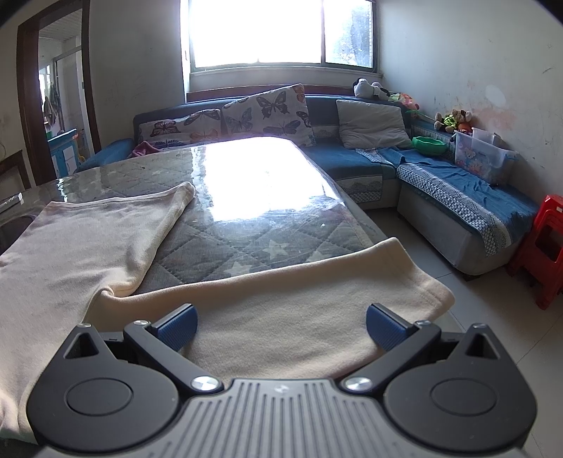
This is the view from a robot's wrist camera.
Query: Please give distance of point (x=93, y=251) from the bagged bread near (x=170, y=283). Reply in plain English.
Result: No bagged bread in view, so I can't say.
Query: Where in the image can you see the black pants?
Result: I can't find the black pants in this picture.
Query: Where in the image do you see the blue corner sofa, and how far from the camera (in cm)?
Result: (x=440, y=182), 121.4 cm
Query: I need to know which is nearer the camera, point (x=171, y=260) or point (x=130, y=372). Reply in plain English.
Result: Point (x=130, y=372) sits closer.
